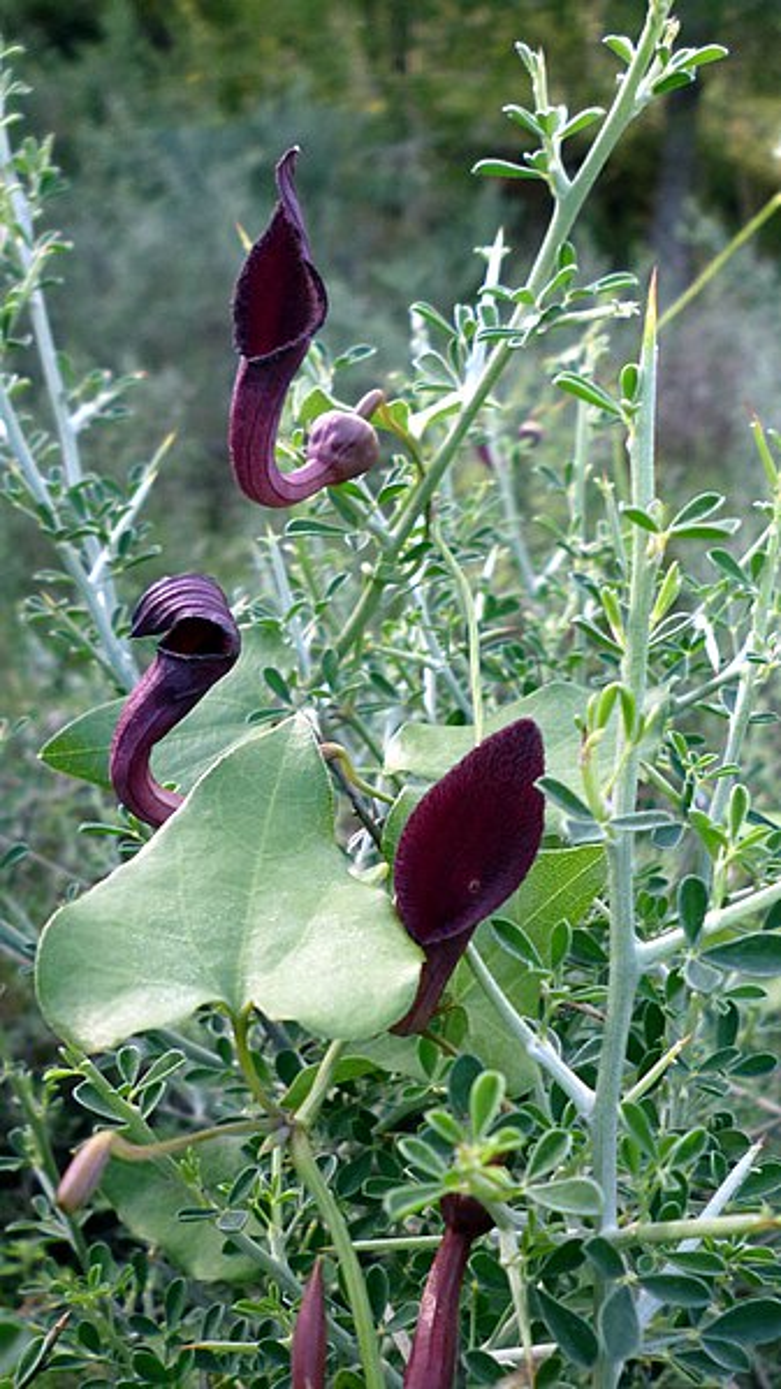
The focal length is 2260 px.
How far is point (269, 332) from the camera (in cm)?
28.7
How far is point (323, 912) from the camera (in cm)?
25.6
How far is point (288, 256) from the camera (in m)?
0.28
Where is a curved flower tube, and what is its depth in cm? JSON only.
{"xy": [276, 358], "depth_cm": 28.8}
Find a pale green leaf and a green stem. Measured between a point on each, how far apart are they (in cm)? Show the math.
Pale green leaf: pixel (232, 914), depth ≈ 25.7 cm
Green stem: pixel (469, 627), depth ≈ 28.7 cm
Offset across the image ≈ 4.4 cm
Depth offset = 28.7 − 25.7 = 3.0 cm
Total distance = √(offset across the image² + depth offset²) = √(4.4² + 3.0²) = 5.3 cm
